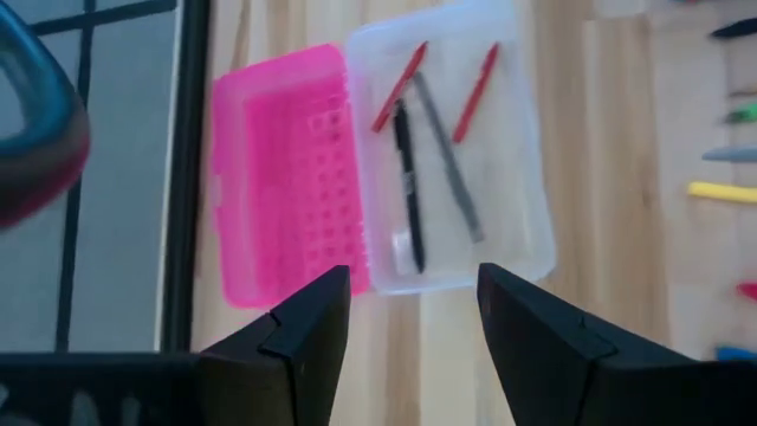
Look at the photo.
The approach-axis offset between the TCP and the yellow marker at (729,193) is 15 centimetres.
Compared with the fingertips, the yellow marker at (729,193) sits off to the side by 22 centimetres right.
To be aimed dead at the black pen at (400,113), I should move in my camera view up.
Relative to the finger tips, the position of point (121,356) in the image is lower.
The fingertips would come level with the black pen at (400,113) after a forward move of 24 centimetres.
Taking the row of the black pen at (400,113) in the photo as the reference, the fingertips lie below it.
